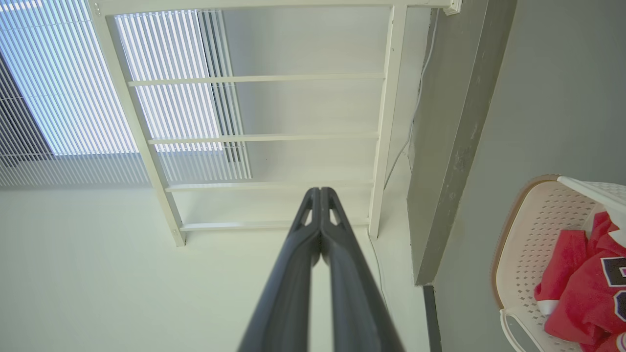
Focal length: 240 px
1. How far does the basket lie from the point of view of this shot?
43.4 centimetres
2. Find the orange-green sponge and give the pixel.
can't see any orange-green sponge
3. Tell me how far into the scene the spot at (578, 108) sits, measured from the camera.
42.5 centimetres
